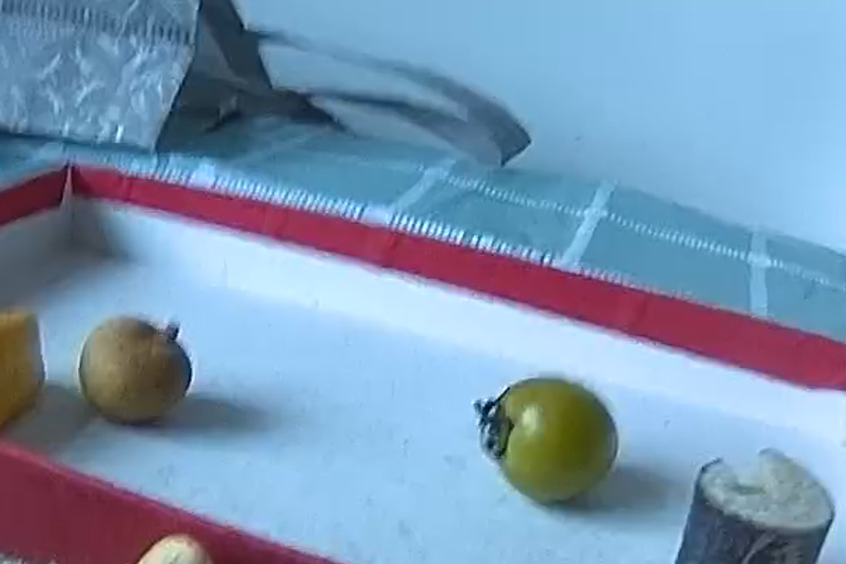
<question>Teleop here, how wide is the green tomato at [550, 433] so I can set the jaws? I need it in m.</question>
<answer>0.032 metres</answer>
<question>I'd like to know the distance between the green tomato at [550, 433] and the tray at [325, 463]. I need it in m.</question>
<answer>0.062 metres</answer>
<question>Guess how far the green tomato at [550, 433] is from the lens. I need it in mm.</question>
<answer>265 millimetres</answer>
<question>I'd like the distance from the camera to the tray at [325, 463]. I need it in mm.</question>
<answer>284 millimetres</answer>
